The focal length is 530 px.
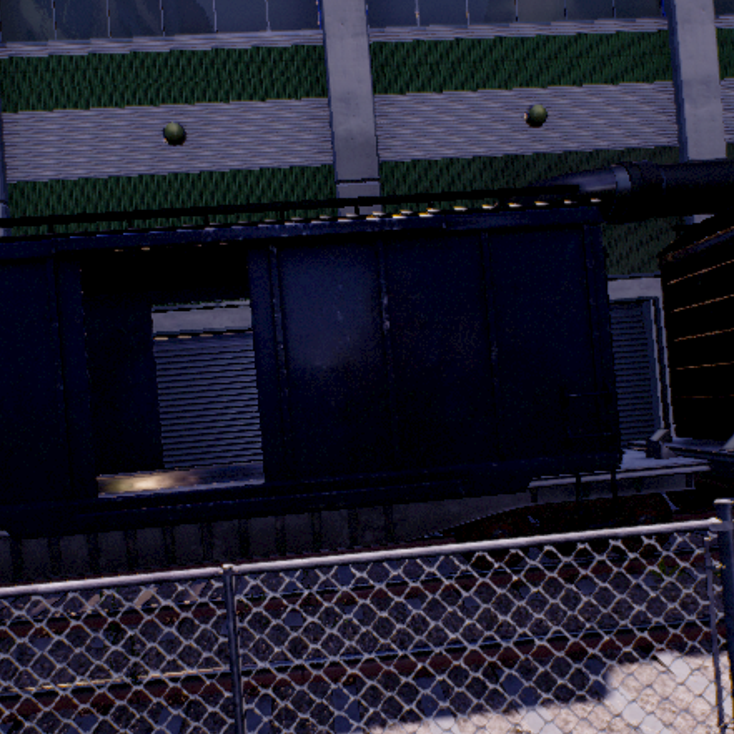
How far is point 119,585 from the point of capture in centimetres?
197

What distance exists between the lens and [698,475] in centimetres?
957

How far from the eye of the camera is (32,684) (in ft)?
17.6

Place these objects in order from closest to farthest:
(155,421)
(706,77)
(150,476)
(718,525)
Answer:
(718,525)
(150,476)
(155,421)
(706,77)

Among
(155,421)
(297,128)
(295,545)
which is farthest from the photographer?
(297,128)

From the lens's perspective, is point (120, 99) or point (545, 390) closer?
point (545, 390)

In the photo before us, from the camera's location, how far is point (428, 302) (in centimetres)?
683

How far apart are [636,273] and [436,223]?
7675 millimetres

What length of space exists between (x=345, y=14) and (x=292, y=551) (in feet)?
37.8

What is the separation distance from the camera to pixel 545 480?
684 centimetres

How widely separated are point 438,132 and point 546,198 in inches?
117

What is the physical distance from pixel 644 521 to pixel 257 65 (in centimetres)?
1173

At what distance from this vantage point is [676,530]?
2200mm

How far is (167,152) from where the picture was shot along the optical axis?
1177cm

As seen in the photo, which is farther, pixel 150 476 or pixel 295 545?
pixel 150 476

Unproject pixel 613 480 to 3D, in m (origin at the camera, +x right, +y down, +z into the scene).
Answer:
(3.15, 1.48, 6.90)

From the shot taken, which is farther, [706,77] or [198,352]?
[706,77]

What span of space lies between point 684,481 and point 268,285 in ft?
19.7

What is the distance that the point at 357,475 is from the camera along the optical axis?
6560mm

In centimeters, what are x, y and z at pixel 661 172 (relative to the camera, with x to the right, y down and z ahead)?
(585, -383, 1120)

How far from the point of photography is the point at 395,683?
15.8 feet

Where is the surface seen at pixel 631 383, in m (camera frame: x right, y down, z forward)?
(6.15, 0.44, 12.72)

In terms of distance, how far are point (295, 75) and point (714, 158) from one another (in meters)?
9.69
